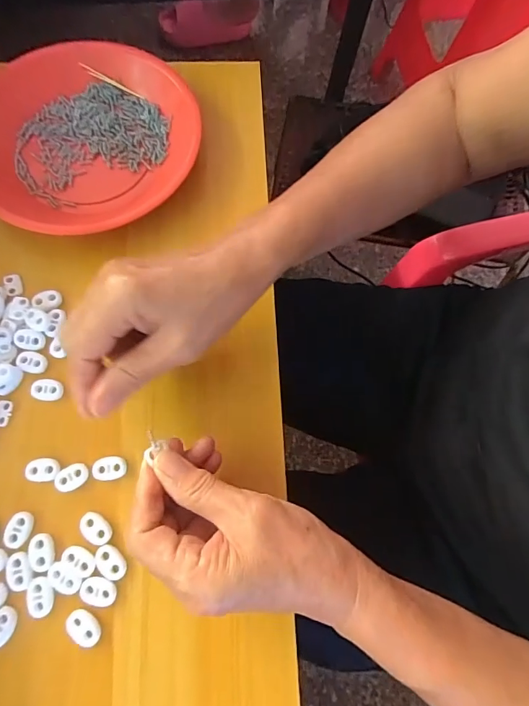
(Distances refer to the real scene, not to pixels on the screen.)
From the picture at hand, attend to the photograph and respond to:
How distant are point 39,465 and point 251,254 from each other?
203 mm

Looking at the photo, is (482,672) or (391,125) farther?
(391,125)

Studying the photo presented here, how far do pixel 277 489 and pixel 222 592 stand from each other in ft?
0.316

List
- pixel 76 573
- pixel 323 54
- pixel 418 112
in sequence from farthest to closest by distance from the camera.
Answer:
pixel 323 54
pixel 418 112
pixel 76 573

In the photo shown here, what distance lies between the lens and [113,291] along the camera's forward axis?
0.723 feet

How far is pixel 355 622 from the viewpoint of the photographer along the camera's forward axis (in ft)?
0.746

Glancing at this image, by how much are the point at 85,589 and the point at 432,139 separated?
0.378 metres

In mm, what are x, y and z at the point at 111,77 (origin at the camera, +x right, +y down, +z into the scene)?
(-141, -252, 377)

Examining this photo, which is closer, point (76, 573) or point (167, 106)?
point (76, 573)

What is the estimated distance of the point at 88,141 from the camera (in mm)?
362

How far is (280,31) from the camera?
3.789 feet

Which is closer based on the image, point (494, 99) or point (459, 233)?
point (494, 99)

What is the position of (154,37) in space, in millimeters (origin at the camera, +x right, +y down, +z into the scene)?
(-288, -821, 1075)

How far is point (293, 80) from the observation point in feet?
3.532

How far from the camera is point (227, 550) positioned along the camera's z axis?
0.217m

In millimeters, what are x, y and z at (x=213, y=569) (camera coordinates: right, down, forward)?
(-26, 107, 210)

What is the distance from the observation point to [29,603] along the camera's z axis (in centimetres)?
25.8

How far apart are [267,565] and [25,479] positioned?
0.178 m

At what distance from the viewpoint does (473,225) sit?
1.387 feet

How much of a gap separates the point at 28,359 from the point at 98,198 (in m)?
0.147

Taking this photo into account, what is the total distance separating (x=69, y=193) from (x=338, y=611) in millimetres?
360

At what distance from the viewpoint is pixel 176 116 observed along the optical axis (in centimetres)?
36.0

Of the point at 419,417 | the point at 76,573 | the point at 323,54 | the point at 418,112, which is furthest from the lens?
the point at 323,54
